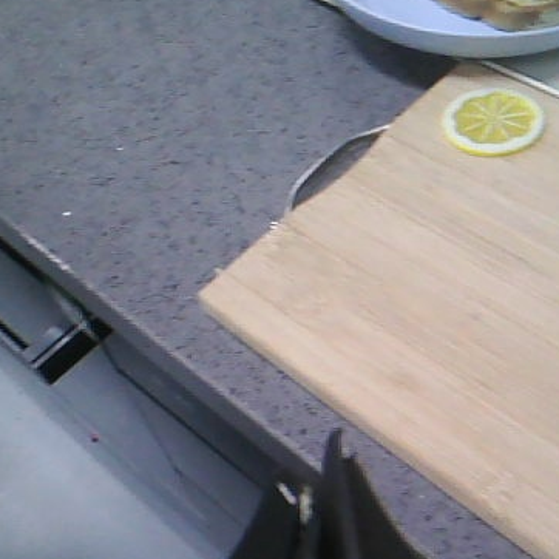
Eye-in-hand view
Q: is the lemon more than 100 millimetres across
A: no
Q: what move in the camera's directions, left/right, up/down and forward/back, gets the lemon at pixel (488, 122) to where the bread at pixel (513, 6) is? Report lengths in millimeters.
A: right by 23 millimetres, then up by 81 millimetres, then forward by 33 millimetres
